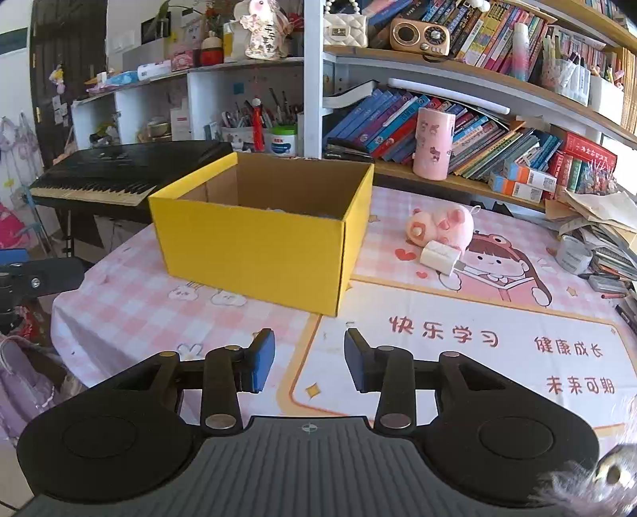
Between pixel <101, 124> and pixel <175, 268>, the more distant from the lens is pixel <101, 124>.
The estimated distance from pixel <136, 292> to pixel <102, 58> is 59.8 inches.
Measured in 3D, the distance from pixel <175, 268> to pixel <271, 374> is 7.9 inches.
